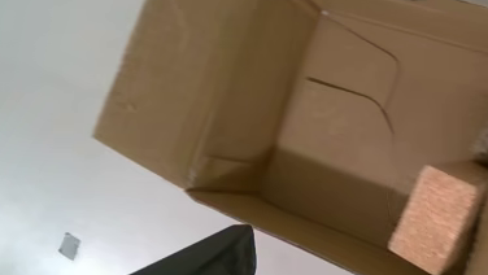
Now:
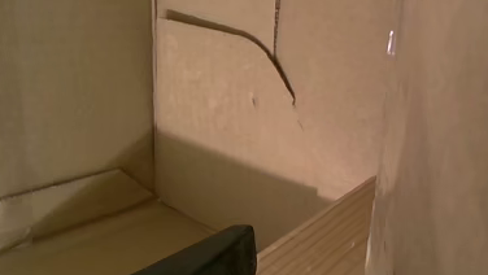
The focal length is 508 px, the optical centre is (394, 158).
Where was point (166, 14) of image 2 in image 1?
[308, 79]
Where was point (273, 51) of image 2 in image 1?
[384, 108]
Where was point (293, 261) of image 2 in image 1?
[456, 168]
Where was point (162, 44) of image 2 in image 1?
[303, 95]
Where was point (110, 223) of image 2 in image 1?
[239, 198]
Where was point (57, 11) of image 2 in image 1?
[269, 60]
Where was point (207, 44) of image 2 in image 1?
[336, 99]
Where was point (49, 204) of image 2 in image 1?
[222, 170]
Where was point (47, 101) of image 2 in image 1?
[246, 107]
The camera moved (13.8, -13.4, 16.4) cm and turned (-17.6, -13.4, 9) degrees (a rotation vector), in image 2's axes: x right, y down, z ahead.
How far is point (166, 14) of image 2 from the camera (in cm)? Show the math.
In image 1: (308, 79)
Lens distortion: small
Corrected for the turn = (308, 79) rotated by (17.6, 13.4, -9) degrees = (400, -85)
Disparity in x = 400 - 166 = 234 px
Pixels from centre = 400 - 394 = 6 px
Depth = (focal length × move right - pixels from centre × move ahead) / disparity = (508 × 13.8 - 6 × 16.4) / 234 = (7010.4 - 98.4) / 234 = 6912 / 234 = 29.5 cm
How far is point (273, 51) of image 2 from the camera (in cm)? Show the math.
In image 1: (384, 108)
Lens distortion: small
Corrected for the turn = (384, 108) rotated by (17.6, 13.4, -9) degrees = (487, -71)
Disparity in x = 487 - 273 = 214 px
Pixels from centre = 487 - 394 = 93 px
Depth = (focal length × move right - pixels from centre × move ahead) / disparity = (508 × 13.8 - 93 × 16.4) / 214 = (7010.4 - 1525.2) / 214 = 5485.2 / 214 = 25.6 cm
